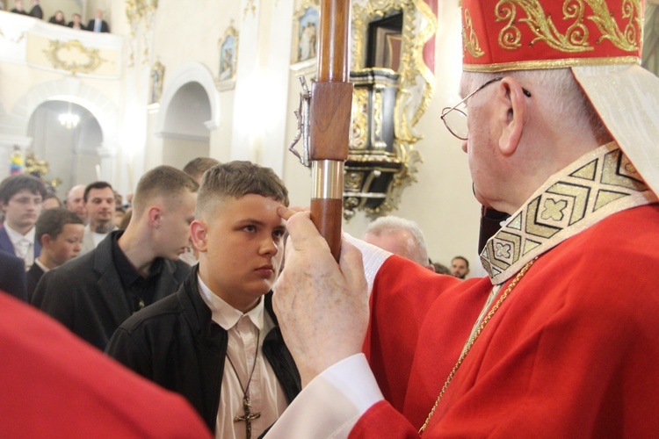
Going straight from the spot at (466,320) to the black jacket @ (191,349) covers 0.57 metres.
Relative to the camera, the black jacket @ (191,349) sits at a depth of 1.95 metres.
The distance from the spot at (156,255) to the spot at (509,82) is 1.50 metres.
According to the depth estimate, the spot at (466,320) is 1.71 metres from the camera.
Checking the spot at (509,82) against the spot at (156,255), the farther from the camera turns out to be the spot at (156,255).
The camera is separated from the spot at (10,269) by 2.60 metres.
